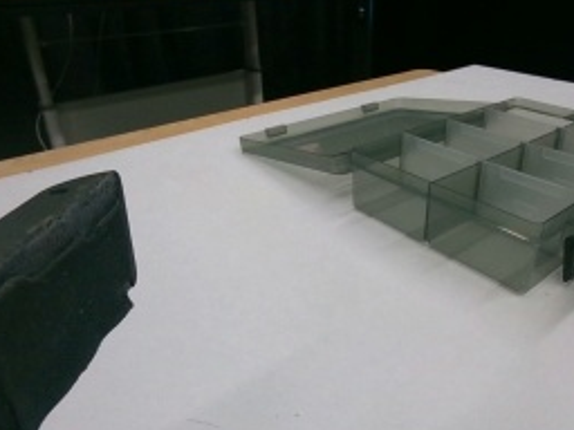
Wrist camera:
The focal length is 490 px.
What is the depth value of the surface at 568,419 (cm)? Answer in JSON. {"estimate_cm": 16.8}
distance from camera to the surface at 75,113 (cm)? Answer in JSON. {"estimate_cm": 123.1}
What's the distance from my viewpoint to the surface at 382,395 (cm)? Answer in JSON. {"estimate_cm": 18.5}
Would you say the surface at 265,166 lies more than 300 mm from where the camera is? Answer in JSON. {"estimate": true}
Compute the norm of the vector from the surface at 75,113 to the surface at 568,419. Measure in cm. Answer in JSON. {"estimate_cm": 126.8}
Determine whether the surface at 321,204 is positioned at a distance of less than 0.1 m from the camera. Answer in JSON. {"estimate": false}
